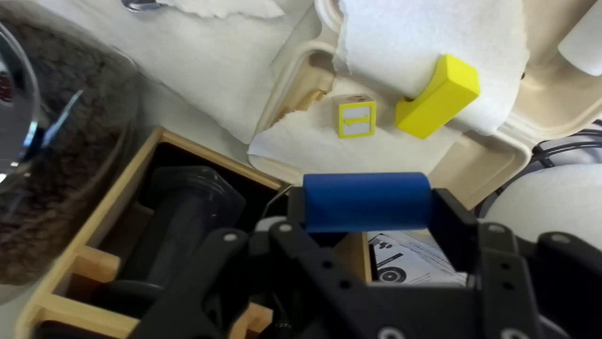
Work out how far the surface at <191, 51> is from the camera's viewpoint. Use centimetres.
Roughly 29.2 centimetres.
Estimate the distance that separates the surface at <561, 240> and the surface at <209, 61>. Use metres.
Roughly 0.272 metres.
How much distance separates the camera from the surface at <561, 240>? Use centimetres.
Roughly 11.3 centimetres.
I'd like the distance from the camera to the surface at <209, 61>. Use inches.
Roughly 11.6 inches.
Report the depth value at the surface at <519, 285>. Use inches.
Roughly 3.4 inches.
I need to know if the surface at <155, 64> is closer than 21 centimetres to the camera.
No.
